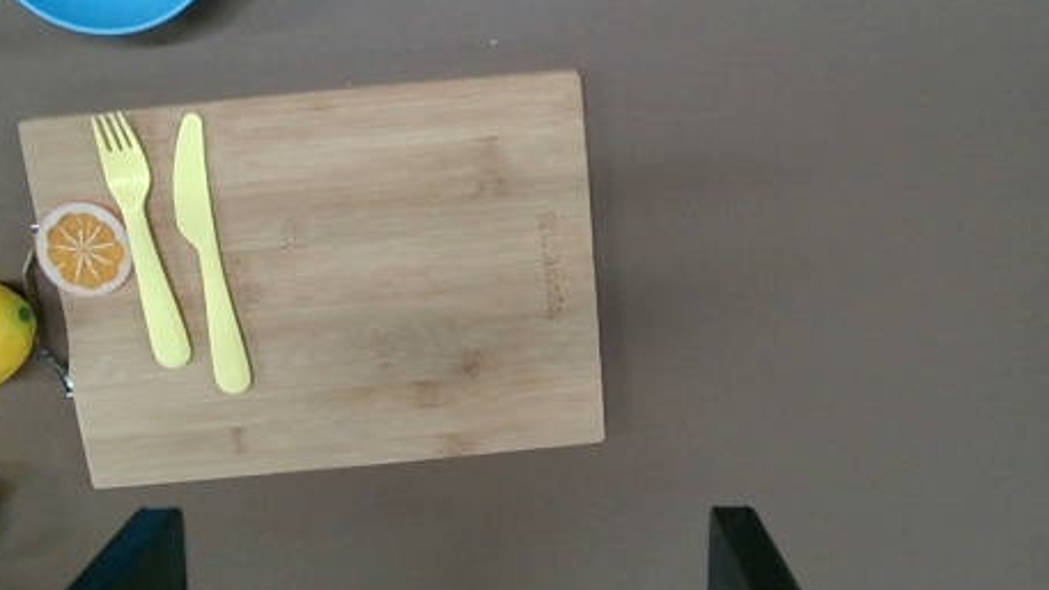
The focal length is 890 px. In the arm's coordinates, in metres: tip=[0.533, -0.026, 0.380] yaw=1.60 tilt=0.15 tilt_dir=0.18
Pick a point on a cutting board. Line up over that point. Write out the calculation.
Cutting board: at (402, 226)
Where the gripper would land: (472, 146)
Error right in the picture: about -0.043 m
Error up in the picture: about -0.047 m
Picture right, in the arm's axes = (cos(yaw), sin(yaw)) = (cos(1.60), sin(1.60)) = (-0.029, 1.000)
Picture up, in the arm's axes = (-sin(yaw), cos(yaw)) = (-1.000, -0.029)
Move = error right * picture right + error up * picture up = -0.043 * (-0.029, 1.000) + (-0.047) * (-1.000, -0.029) = (0.048, -0.042) m
New position = tip + move = (0.533, -0.026) + (0.048, -0.042) = (0.581, -0.068) m
Distance to move = sqrt(0.048^2 + (-0.042)^2) = 0.064 m
Lined up before moving (within 0.02 m)? 0.064 >= 0.02, so no
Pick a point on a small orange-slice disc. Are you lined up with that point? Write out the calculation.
Small orange-slice disc: at (81, 249)
Where the gripper would land: (472, 146)
Error right in the picture: about -0.235 m
Error up in the picture: about -0.054 m
Picture right, in the arm's axes = (cos(yaw), sin(yaw)) = (cos(1.60), sin(1.60)) = (-0.029, 1.000)
Picture up, in the arm's axes = (-sin(yaw), cos(yaw)) = (-1.000, -0.029)
Move = error right * picture right + error up * picture up = -0.235 * (-0.029, 1.000) + (-0.054) * (-1.000, -0.029) = (0.061, -0.233) m
New position = tip + move = (0.533, -0.026) + (0.061, -0.233) = (0.594, -0.259) m
Distance to move = sqrt(0.061^2 + (-0.233)^2) = 0.241 m
Lined up (within 0.02 m)? 0.241 >= 0.02, so no
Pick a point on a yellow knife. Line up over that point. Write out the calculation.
Yellow knife: at (189, 168)
Where the gripper would land: (472, 146)
Error right in the picture: about -0.166 m
Error up in the picture: about -0.008 m
Picture right, in the arm's axes = (cos(yaw), sin(yaw)) = (cos(1.60), sin(1.60)) = (-0.029, 1.000)
Picture up, in the arm's axes = (-sin(yaw), cos(yaw)) = (-1.000, -0.029)
Move = error right * picture right + error up * picture up = -0.166 * (-0.029, 1.000) + (-0.008) * (-1.000, -0.029) = (0.013, -0.166) m
New position = tip + move = (0.533, -0.026) + (0.013, -0.166) = (0.546, -0.192) m
Distance to move = sqrt(0.013^2 + (-0.166)^2) = 0.167 m
Lined up before moving (within 0.02 m)? 0.167 >= 0.02, so no
